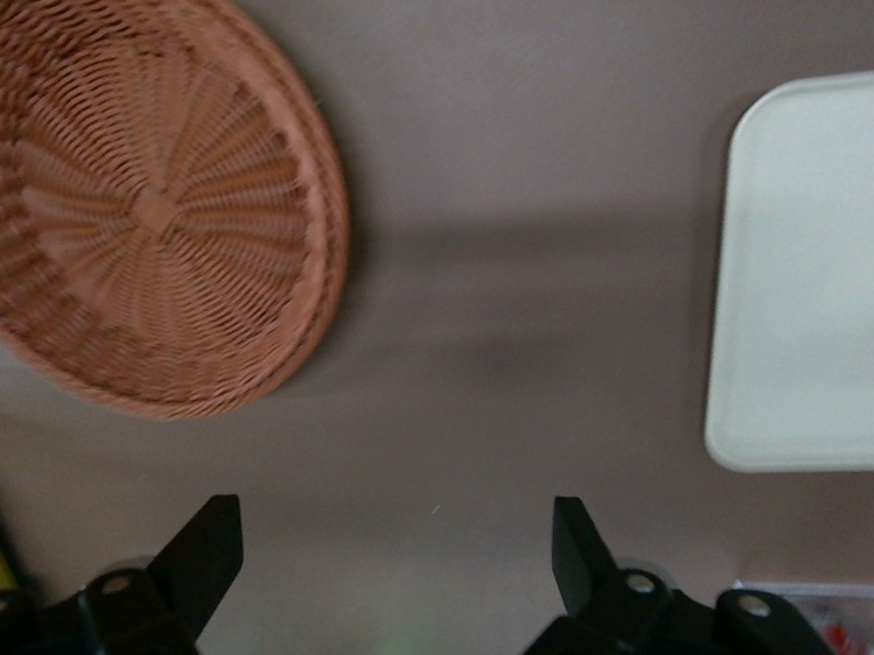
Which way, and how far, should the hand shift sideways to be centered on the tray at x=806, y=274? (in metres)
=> Something like 0.257 m to the right.
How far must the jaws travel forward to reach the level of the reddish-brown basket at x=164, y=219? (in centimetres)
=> 24.1 cm more.
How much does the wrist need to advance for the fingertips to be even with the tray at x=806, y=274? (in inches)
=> Something like 7.8 in.
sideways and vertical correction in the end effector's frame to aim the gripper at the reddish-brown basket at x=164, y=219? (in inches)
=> It's 7.4 in to the left and 3.9 in up in the gripper's frame.
